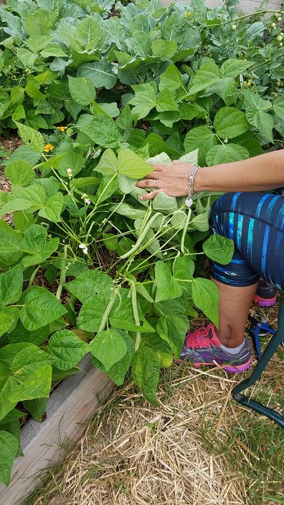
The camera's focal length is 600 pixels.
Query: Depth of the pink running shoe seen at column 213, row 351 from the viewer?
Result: about 2007 mm
